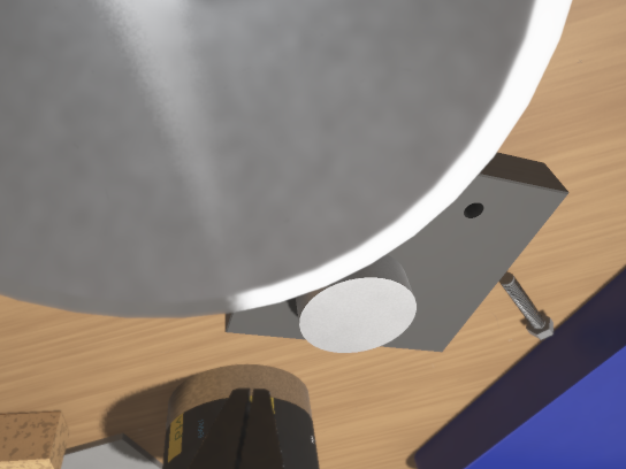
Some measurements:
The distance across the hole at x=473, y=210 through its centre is 0.6 centimetres.
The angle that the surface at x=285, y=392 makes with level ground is 90 degrees.
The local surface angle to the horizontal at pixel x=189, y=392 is 90 degrees.
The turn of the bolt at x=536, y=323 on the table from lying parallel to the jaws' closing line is 53 degrees.
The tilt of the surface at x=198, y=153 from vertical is 7 degrees.
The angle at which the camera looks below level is 47 degrees.
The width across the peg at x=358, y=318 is 3.8 centimetres.
